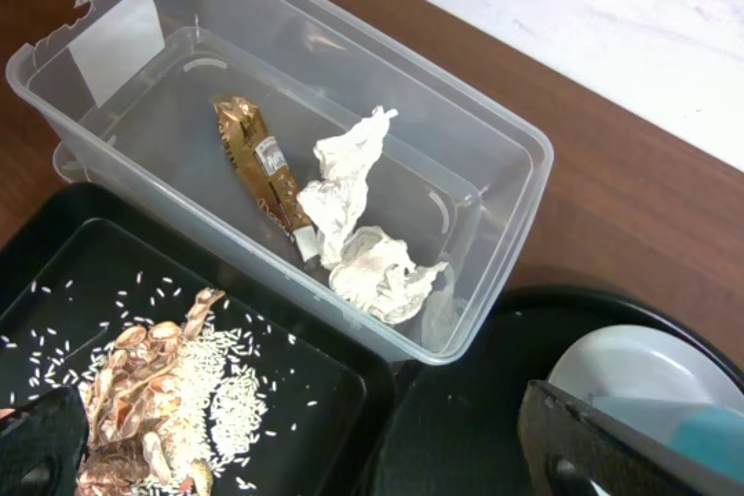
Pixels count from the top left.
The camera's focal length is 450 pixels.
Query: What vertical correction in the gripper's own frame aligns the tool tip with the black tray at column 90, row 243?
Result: 7.1 centimeters down
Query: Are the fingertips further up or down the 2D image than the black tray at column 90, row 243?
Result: down
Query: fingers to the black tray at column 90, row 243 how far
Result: ~29.1 centimeters
